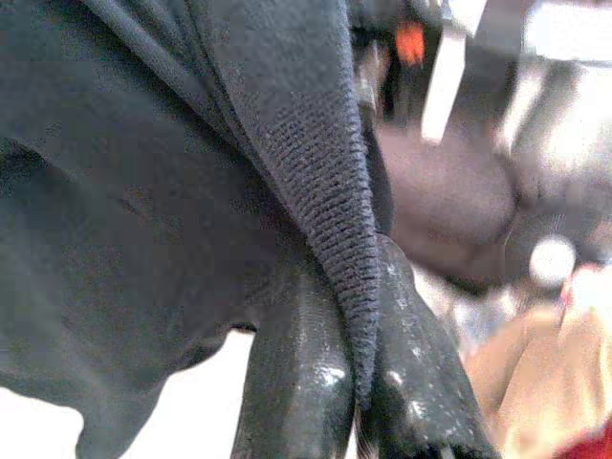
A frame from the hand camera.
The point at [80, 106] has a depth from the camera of 3 inches.
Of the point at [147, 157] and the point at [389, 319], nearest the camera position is the point at [389, 319].
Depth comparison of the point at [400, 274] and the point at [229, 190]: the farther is the point at [229, 190].
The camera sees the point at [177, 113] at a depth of 3 inches.
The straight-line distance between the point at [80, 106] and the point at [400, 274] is 3 inches.
